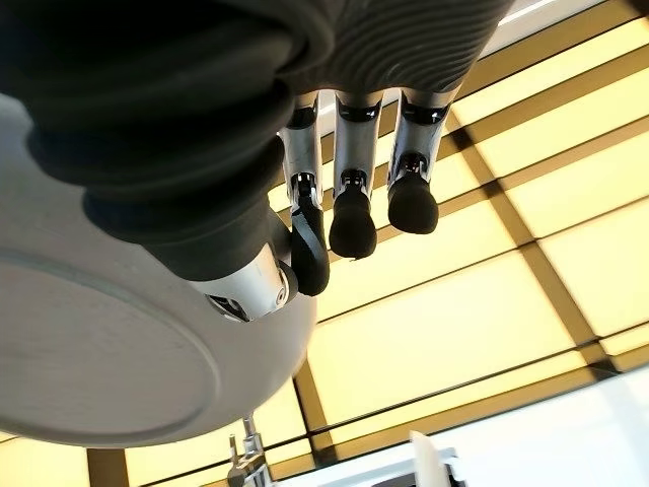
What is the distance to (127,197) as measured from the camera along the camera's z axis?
5.4 centimetres

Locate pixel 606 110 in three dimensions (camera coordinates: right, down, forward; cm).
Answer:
(96.2, -48.1, 102.5)

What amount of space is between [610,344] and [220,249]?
3.954 feet

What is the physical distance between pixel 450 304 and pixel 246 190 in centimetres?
111.1

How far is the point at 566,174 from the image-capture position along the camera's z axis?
40.65 inches

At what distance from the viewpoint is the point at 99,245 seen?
9.6 centimetres

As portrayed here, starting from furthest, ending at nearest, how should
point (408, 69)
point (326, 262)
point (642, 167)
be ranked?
1. point (642, 167)
2. point (326, 262)
3. point (408, 69)

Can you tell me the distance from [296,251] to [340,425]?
1063 millimetres

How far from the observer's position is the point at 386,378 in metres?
1.043

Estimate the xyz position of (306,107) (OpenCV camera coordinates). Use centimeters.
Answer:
(-0.1, -6.2, 13.0)

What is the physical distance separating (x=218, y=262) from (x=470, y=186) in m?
1.224

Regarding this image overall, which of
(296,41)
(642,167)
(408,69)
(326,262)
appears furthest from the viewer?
(642,167)

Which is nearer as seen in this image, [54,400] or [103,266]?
[103,266]

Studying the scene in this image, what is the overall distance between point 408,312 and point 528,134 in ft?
2.393

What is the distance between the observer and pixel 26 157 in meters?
0.078

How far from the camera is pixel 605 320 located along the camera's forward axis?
35.65 inches

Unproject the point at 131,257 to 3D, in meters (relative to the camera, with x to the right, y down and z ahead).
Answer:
(-0.055, -0.001, 0.100)

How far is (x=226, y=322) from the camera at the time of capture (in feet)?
0.405

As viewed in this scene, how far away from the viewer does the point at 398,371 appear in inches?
40.97

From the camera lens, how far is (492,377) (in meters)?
0.954

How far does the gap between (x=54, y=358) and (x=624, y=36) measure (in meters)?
1.671

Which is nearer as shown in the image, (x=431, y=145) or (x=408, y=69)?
(x=408, y=69)

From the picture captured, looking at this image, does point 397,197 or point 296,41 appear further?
point 397,197
